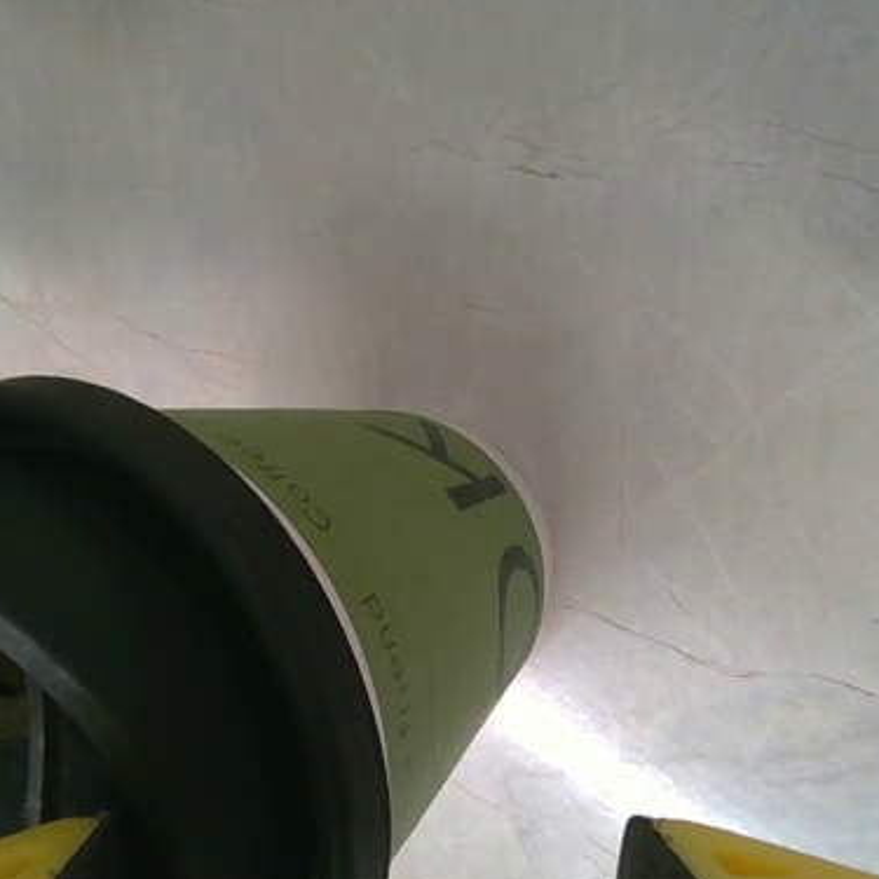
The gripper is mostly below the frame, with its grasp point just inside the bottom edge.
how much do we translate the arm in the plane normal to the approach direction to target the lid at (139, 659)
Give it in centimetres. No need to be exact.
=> left: 2, up: 2
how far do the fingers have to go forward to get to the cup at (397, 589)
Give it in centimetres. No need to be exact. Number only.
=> 3
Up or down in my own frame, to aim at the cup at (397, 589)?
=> up
